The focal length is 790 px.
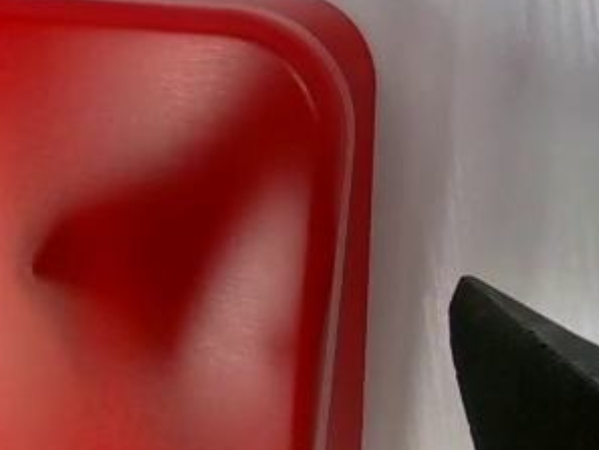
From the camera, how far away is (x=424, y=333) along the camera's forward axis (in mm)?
198

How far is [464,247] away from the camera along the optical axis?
188 mm

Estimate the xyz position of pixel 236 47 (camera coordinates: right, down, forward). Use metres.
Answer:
(-0.010, -0.028, 0.124)

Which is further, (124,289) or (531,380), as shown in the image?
(124,289)

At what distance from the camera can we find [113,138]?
0.135 meters

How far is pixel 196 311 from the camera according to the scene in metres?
0.139

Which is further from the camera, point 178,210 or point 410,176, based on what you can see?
point 410,176

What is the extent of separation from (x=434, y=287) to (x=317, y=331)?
0.210 feet

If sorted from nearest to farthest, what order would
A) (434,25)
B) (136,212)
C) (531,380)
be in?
(531,380) < (136,212) < (434,25)

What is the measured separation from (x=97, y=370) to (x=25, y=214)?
0.108 ft

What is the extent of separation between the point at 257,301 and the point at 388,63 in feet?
0.249

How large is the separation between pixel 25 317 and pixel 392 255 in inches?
3.51

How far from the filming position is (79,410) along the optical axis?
15.4 centimetres

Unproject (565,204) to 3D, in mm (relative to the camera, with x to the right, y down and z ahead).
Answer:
(57, -4, 175)

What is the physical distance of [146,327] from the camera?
14.4 cm

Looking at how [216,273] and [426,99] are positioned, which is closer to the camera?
[216,273]

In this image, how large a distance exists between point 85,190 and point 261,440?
0.055 metres

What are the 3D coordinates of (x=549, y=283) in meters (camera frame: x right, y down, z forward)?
(0.055, 0.013, 0.181)

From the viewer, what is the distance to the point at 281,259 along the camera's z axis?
13.2cm

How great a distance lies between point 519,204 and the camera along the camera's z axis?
0.588ft

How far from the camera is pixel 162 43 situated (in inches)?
5.03

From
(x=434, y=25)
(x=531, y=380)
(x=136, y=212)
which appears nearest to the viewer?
(x=531, y=380)

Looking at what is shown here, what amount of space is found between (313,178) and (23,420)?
0.271 feet
